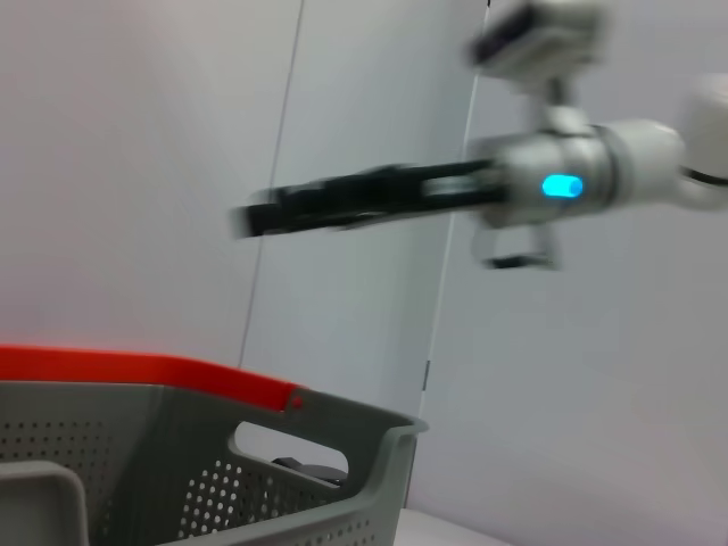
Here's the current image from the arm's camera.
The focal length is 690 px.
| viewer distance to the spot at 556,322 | 0.917 m |
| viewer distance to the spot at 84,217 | 0.510 m |
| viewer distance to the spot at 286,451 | 0.766 m |
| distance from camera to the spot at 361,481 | 0.486 m |
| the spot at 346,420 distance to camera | 0.502 m |
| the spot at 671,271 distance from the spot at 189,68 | 0.619 m |
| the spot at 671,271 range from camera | 0.858 m |
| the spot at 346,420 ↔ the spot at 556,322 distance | 0.498 m |
